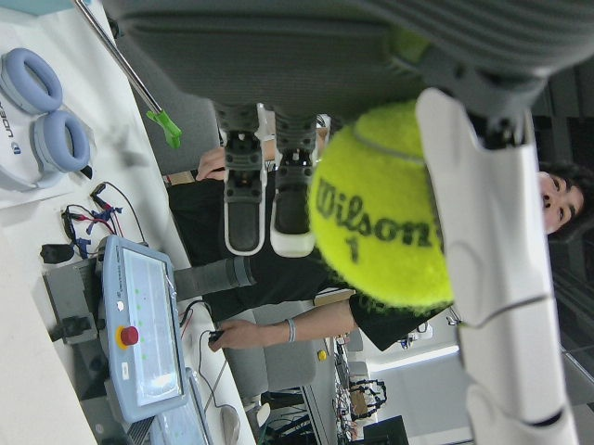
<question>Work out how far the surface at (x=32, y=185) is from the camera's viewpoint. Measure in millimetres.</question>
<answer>I'd say 664 mm.</answer>
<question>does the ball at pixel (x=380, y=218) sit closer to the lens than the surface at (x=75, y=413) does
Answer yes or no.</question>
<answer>yes</answer>
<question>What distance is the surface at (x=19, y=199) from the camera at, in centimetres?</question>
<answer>The depth is 65.7 cm.</answer>
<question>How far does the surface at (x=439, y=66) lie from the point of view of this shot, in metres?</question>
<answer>Close to 0.076 m.</answer>
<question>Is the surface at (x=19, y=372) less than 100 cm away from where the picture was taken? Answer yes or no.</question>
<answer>yes</answer>
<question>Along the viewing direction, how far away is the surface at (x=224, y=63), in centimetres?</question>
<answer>It's about 9.1 cm away.</answer>
